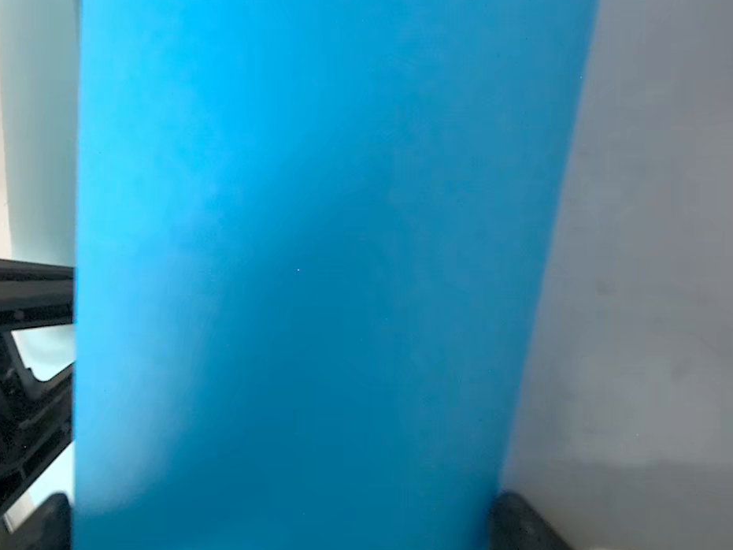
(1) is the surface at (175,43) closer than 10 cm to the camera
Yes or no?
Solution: Yes.
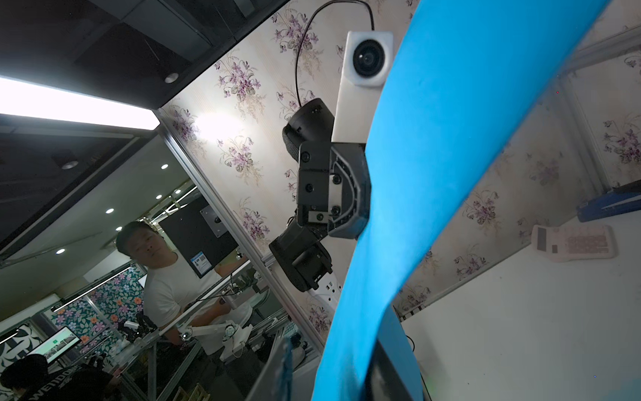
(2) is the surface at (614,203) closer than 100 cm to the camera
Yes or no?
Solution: Yes.
